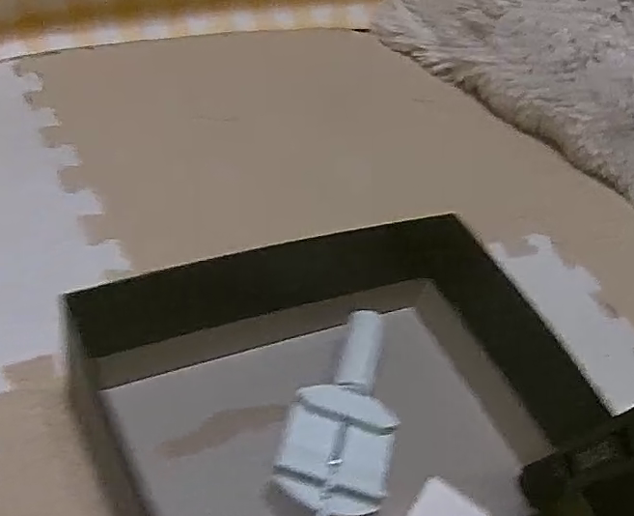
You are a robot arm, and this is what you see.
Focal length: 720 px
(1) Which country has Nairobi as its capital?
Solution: Kenya
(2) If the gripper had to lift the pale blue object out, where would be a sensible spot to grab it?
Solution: By its narrow cylindrical end
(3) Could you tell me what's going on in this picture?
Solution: A pale blue object with a cylindrical end lies in an open dark box on tan and white interlocking floor tiles, with something fluffy nearby.
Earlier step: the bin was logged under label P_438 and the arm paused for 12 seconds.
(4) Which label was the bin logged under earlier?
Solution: The bin was logged under label P_438.
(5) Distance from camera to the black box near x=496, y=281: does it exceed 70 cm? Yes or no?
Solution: no
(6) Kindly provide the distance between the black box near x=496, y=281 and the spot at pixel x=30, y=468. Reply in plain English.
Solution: Estimated: 22.7 cm.
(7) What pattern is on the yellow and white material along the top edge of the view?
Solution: Checkered
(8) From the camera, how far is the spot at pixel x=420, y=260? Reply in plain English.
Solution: 36.8 cm from the camera.
